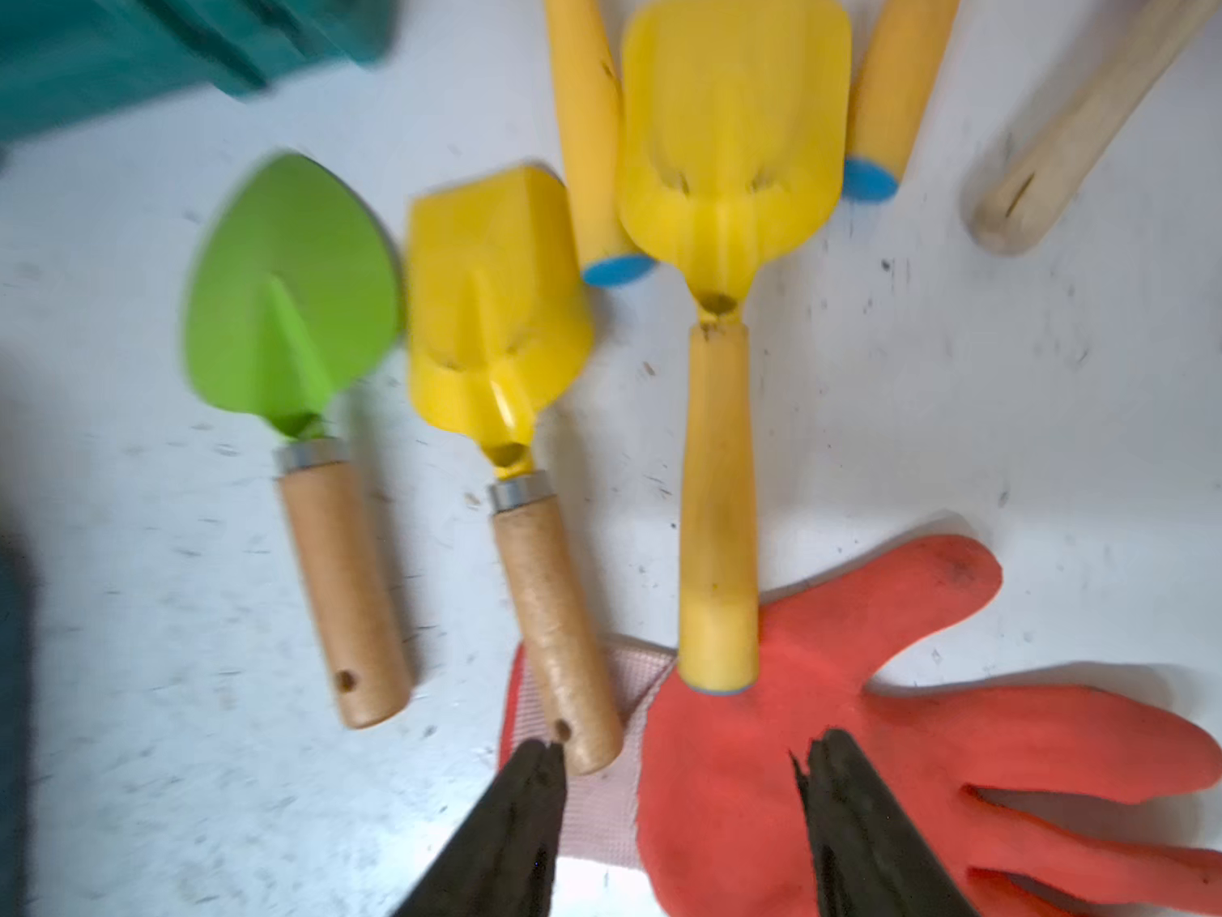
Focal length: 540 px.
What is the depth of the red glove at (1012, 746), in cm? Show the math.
Real size ~ 17.1 cm
Edges: (643, 746), (1219, 746)
Size in pixels = 1219 - 643 = 576 px
Distance from the camera = focal length * real size / size in pixels = 540 * 17.1 / 576 = 16.0 cm
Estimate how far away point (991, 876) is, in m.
0.169
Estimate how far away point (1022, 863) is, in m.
0.164
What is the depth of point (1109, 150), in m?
0.190
